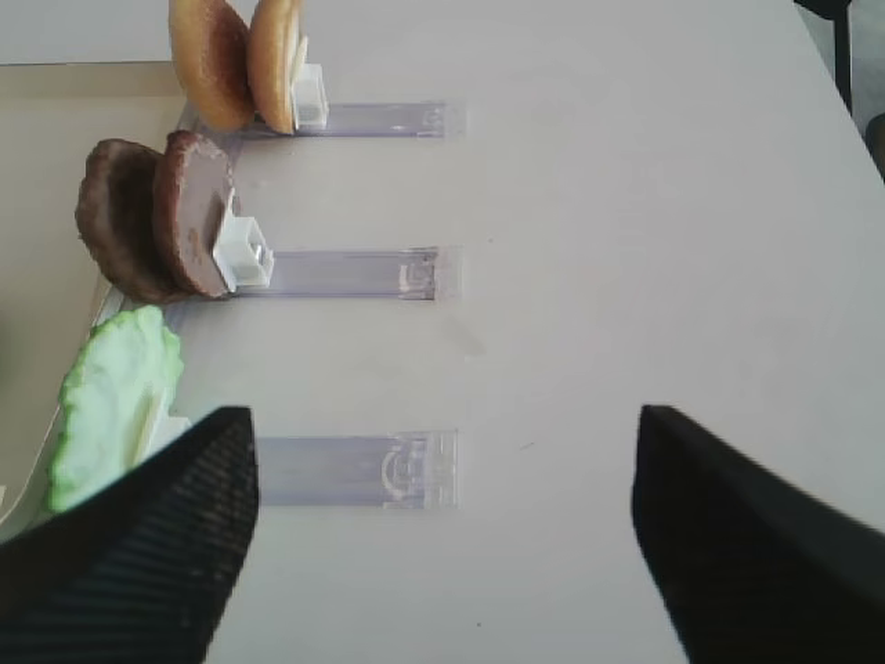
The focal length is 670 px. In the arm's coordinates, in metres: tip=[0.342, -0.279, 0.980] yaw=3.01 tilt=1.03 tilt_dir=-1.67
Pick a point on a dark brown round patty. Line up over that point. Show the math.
Dark brown round patty: at (195, 173)
Going straight down, the gripper lands at: (468, 663)
Gap right in the picture: about -0.134 m
Gap up in the picture: about 0.215 m
Picture right, in the arm's axes = (cos(yaw), sin(yaw)) = (cos(3.01), sin(3.01)) = (-0.991, 0.131)
Picture up, in the arm's axes = (-sin(yaw), cos(yaw)) = (-0.131, -0.991)
Move = gap right * picture right + gap up * picture up = -0.134 * (-0.991, 0.131) + 0.215 * (-0.131, -0.991) = (0.105, -0.231) m
Target = tip + move = (0.342, -0.279) + (0.105, -0.231) = (0.447, -0.510) m
Distance to move = sqrt(0.105^2 + (-0.231)^2) = 0.254 m
Lined up before moving (within 0.02 m)? 0.254 >= 0.02, so no
